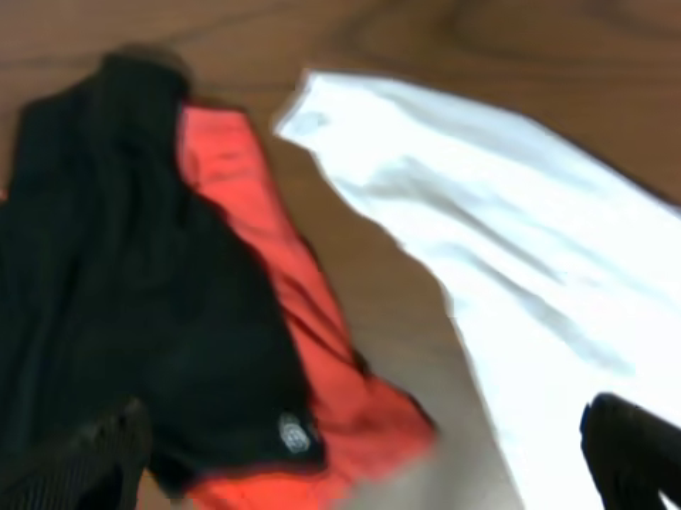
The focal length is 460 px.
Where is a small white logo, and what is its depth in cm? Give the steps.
Pixel: (295, 438)
Edge pixels: (281, 415), (303, 451)
Size in the image = √((303 - 281)² + (451 - 415)²) = 42 px
True size ≈ 3.3 cm
Depth = focal length · true size / size in the image = 460 · 3.3 / 42 = 36.1 cm
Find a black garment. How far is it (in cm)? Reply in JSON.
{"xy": [100, 303], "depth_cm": 39.4}
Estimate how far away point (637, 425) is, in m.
0.080
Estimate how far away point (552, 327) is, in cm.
33.8
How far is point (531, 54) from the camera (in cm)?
34.6
